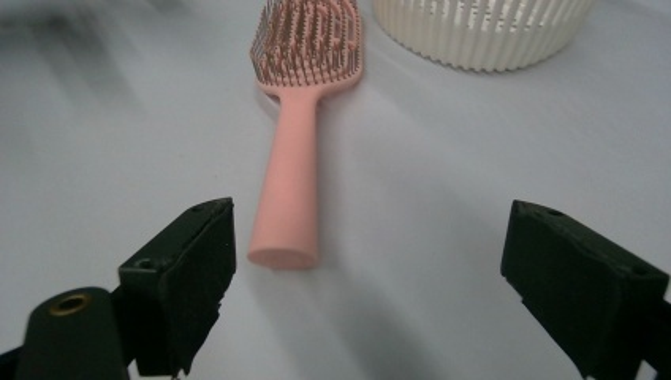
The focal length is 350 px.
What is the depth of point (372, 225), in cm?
17.2
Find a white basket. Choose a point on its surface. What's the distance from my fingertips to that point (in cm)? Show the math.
Where the fingertips would meet: pixel (362, 209), depth ≈ 11.2 cm
White basket: pixel (481, 32), depth ≈ 19.6 cm
Forward = object depth − fingertip depth = 19.6 − 11.2 = 8.4 cm
Right of the fingertips ≈ 7.5 cm
Down from the fingertips ≈ -9.7 cm
Straight-line distance = √(forward² + right² + down²) = √(8.4² + 7.5² + (-9.7)²) = 14.9 cm
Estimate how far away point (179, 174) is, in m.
0.200
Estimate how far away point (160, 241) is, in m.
0.070
